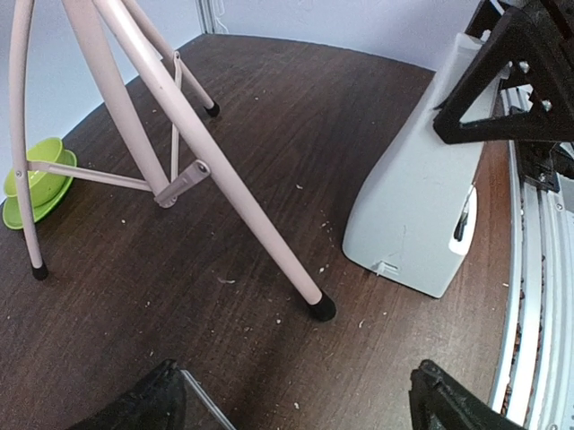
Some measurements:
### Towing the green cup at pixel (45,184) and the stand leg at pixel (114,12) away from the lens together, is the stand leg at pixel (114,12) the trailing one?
Yes.

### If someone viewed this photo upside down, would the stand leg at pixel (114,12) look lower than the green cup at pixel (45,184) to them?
Yes.

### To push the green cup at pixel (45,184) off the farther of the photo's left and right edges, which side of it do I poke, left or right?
Left.

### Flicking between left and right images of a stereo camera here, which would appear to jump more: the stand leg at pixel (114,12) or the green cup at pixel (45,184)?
The stand leg.

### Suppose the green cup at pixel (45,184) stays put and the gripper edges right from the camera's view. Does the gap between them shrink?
No.

